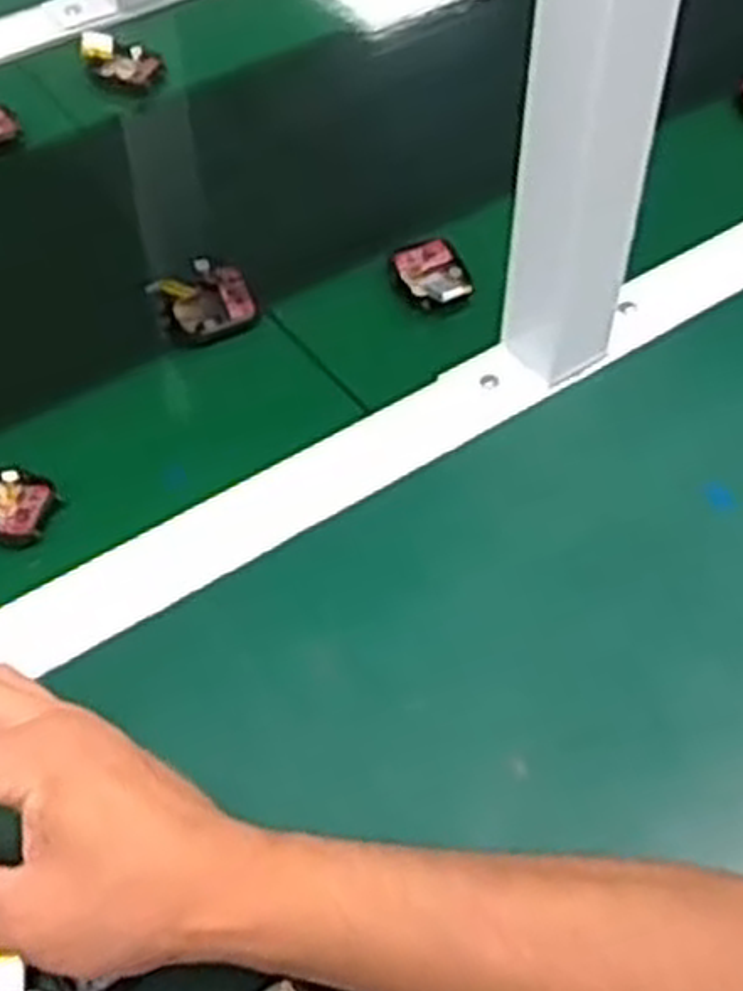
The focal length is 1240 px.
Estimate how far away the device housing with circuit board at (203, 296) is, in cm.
65.1
